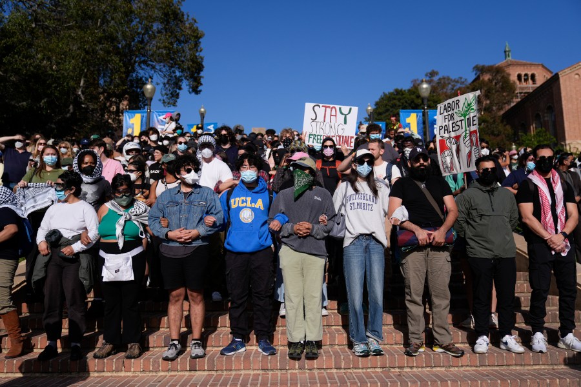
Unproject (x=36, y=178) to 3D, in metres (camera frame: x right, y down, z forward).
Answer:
(-3.90, -0.23, 7.32)

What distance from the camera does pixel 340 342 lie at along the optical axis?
5895 mm

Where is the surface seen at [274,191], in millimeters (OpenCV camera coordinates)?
(-232, -24, 7000)

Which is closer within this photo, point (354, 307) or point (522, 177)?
point (354, 307)

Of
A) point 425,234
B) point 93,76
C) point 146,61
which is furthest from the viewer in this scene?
point 146,61

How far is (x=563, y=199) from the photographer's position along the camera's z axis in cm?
599

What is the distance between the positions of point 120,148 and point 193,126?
23.5 feet

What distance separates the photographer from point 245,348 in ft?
18.7

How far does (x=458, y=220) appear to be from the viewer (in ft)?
19.4

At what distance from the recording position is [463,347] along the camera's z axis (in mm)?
5871

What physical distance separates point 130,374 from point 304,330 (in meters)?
2.08

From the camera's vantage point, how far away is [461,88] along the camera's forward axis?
2164 inches

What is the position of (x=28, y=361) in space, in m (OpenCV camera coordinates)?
(-3.11, 1.99, 5.65)

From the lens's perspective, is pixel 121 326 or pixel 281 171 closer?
pixel 121 326

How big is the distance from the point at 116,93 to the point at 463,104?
2505 cm

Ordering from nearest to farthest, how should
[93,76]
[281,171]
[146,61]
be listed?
[281,171]
[93,76]
[146,61]

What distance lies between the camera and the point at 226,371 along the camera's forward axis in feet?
17.9

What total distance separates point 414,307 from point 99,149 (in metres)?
6.31

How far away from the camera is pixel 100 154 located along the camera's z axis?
8688 mm

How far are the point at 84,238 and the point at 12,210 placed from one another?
43.4 inches

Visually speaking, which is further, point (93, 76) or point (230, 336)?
point (93, 76)

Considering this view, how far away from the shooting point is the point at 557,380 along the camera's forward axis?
506cm

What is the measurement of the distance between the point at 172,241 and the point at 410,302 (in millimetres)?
2855
